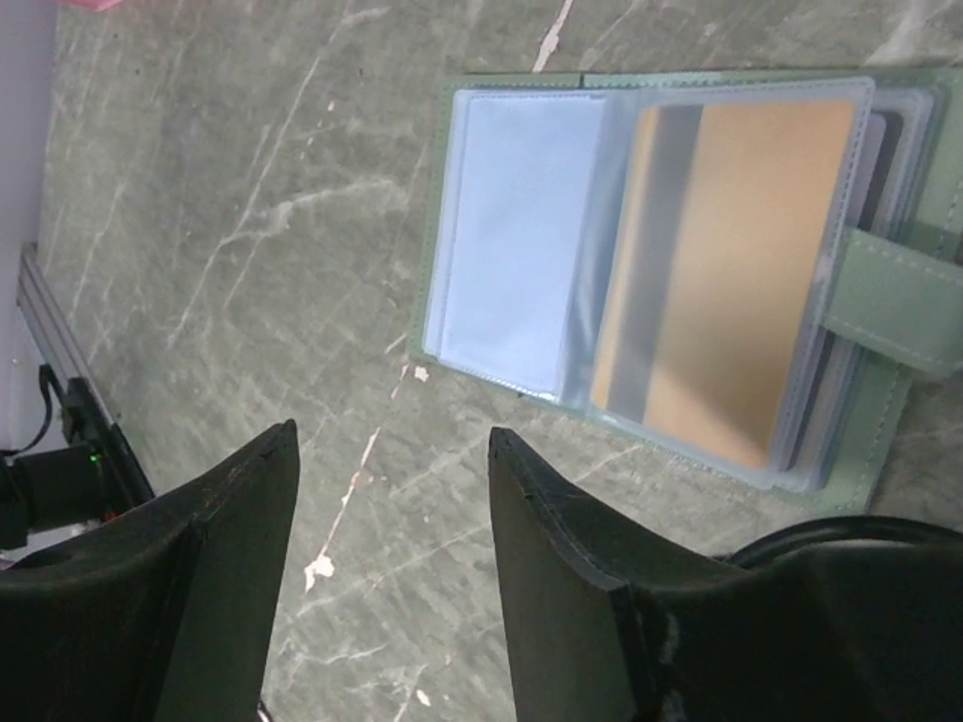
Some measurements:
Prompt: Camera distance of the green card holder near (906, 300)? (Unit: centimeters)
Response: The camera is 13.6 centimetres from the green card holder near (906, 300).

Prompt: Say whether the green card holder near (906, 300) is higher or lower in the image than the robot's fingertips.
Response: The green card holder near (906, 300) is higher in the image.

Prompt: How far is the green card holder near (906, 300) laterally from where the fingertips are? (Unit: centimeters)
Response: Should be 10.9 centimetres to the right.

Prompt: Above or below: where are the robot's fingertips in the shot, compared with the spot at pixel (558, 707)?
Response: In the shot, the robot's fingertips are above the spot at pixel (558, 707).

